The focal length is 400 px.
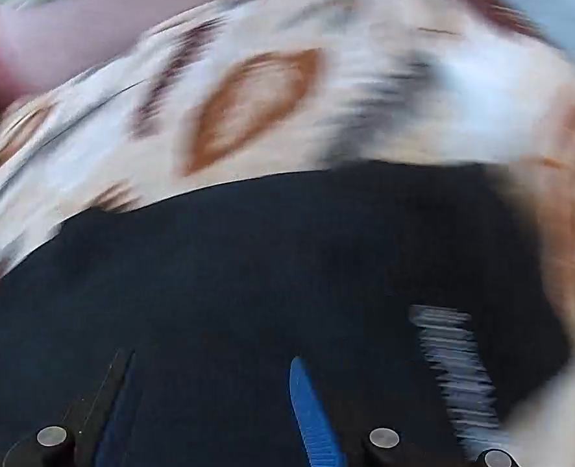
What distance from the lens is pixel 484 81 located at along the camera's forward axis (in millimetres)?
218

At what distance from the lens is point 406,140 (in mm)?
263

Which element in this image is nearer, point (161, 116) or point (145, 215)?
point (145, 215)

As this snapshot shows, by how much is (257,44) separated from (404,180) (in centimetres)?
27.1

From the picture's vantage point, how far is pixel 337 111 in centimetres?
29.4

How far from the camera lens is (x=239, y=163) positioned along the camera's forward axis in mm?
290

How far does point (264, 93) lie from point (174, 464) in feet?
0.948

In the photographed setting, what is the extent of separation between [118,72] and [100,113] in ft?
0.301

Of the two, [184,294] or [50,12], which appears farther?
[50,12]

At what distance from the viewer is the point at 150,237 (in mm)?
231

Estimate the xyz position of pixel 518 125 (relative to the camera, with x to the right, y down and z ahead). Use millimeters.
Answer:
(130, -60, 189)

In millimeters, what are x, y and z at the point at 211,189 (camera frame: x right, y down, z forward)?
(-47, -28, 242)

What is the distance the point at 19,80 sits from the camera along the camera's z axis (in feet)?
1.634

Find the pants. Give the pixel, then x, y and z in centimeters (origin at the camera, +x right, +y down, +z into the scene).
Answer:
(250, 276), at (-1.7, 2.1, 18.9)

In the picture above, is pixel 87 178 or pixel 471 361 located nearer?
pixel 471 361

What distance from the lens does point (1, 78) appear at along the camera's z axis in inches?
19.22

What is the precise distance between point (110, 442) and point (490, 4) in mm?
345

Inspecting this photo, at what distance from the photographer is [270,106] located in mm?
318
